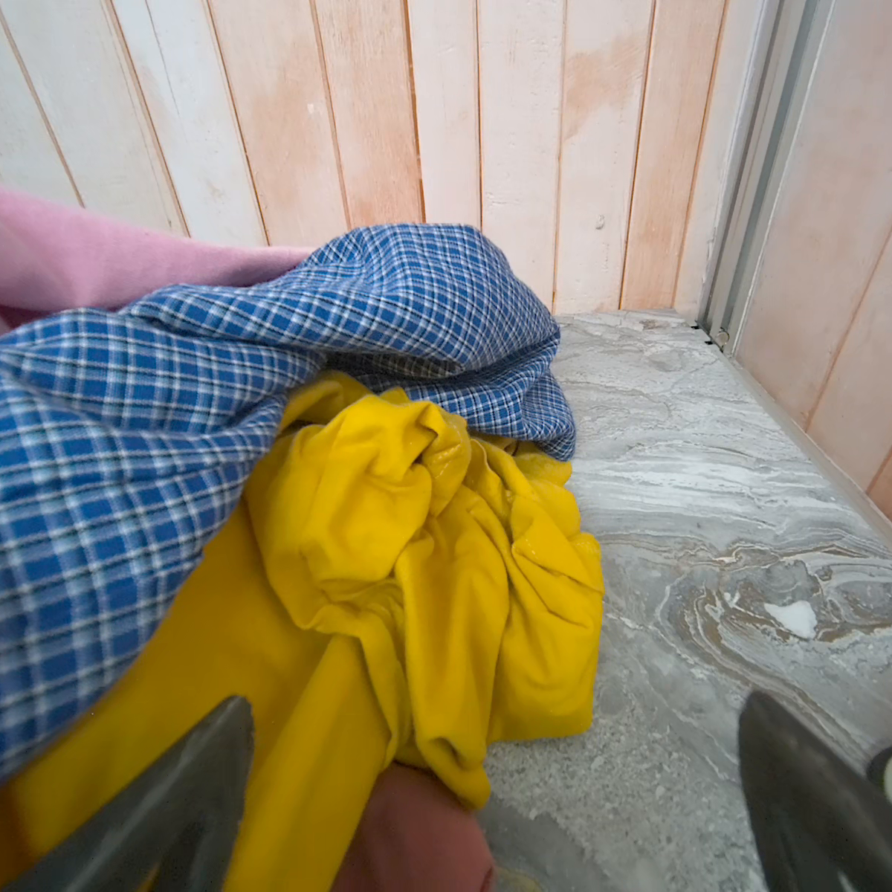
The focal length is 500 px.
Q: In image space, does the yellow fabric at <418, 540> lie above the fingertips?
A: Yes.
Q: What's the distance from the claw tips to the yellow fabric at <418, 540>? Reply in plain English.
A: Distance is 7.0cm.
